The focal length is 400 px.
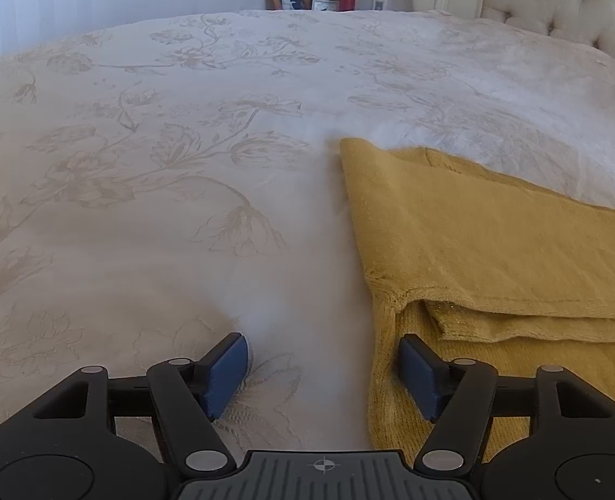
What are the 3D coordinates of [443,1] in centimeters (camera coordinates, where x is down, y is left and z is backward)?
(-87.9, -47.0, -113.6)

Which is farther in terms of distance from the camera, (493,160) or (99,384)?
(493,160)

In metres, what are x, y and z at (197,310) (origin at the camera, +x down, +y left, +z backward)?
(0.022, 0.041, -0.141)

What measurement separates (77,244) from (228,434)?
115 mm

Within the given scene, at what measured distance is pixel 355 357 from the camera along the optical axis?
0.436 ft

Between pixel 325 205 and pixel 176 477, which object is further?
pixel 325 205

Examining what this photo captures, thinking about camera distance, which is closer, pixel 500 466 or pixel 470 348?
pixel 500 466

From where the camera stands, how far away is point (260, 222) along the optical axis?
18.9 cm

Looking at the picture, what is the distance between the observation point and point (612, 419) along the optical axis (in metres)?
0.058

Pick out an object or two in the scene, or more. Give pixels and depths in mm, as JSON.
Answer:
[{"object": "bedspread", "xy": [114, 193], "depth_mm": 195}]

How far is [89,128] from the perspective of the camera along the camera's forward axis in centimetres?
26.0

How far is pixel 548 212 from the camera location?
0.230 metres

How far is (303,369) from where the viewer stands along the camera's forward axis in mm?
127

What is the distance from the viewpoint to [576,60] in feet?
2.464

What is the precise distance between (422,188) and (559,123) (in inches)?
13.95

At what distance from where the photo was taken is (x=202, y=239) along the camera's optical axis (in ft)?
0.572

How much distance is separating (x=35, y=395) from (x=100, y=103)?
10.90 inches

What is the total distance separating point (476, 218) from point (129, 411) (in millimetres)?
198
